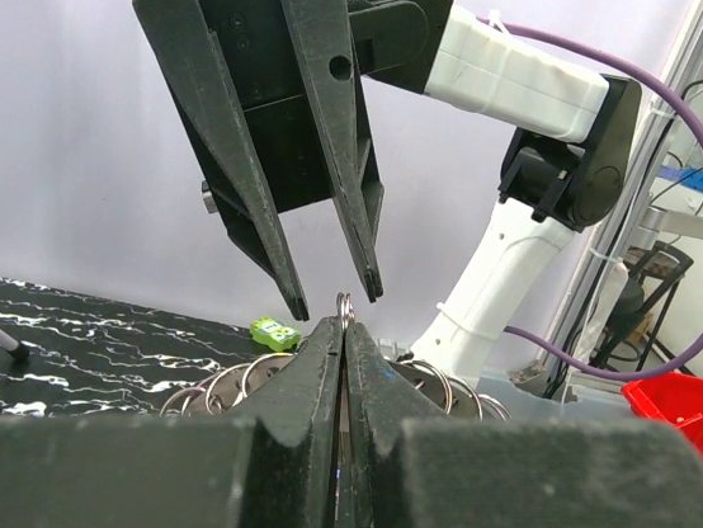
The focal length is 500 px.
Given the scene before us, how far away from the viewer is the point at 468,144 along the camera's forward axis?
0.700 m

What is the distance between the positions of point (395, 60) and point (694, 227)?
67.9cm

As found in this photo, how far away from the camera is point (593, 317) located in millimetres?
784

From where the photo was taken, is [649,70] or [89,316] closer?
[649,70]

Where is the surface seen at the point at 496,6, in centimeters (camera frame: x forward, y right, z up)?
(62.9, 18.4, 32.5)

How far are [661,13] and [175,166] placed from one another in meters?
0.672

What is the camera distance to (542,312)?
80.6 centimetres

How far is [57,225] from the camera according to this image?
76.3 centimetres

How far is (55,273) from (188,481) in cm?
89.6

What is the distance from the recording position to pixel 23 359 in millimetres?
603

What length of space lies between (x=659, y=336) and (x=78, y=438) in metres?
3.118

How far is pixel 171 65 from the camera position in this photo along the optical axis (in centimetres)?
16.9

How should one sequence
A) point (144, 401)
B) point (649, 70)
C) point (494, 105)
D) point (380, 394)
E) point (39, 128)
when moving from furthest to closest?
point (39, 128), point (649, 70), point (144, 401), point (494, 105), point (380, 394)

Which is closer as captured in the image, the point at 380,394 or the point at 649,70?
the point at 380,394

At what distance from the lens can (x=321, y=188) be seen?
22.6 cm

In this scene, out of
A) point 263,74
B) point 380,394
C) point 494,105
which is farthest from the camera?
point 494,105

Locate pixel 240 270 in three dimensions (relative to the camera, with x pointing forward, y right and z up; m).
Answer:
(0.774, -0.173, -0.011)

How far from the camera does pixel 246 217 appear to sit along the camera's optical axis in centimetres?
20.9

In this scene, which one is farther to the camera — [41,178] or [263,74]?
[41,178]

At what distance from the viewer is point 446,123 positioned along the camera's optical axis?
2.266ft

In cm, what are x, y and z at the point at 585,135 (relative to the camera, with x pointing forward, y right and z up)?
(40.7, 19.2, 10.6)

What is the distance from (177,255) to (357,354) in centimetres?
71.5

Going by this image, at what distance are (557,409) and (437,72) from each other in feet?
2.097
